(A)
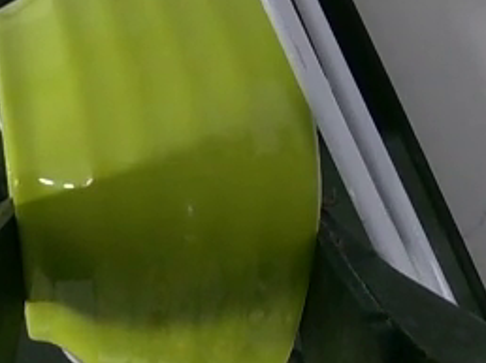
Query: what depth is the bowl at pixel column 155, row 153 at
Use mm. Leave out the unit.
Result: 123
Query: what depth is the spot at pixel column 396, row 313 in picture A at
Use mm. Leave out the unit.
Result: 93
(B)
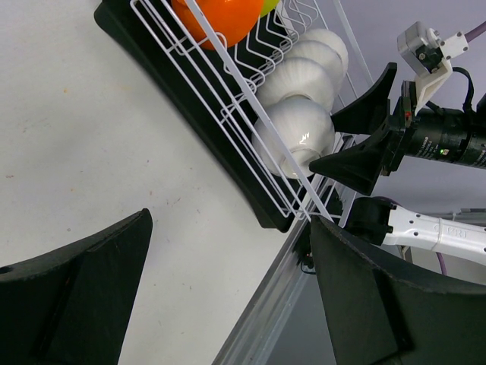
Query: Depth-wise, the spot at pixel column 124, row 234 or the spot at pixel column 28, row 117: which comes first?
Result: spot at pixel column 124, row 234
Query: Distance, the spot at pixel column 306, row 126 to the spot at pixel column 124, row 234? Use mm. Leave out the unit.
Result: 300
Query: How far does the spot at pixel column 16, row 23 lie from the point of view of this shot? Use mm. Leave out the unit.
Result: 298
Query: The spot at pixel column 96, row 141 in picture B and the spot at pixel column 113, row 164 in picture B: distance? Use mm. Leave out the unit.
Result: 33
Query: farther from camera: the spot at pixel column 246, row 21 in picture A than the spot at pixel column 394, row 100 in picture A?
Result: No.
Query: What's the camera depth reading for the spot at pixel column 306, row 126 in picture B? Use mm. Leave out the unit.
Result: 373
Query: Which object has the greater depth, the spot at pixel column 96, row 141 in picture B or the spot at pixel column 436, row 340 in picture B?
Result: spot at pixel column 96, row 141 in picture B
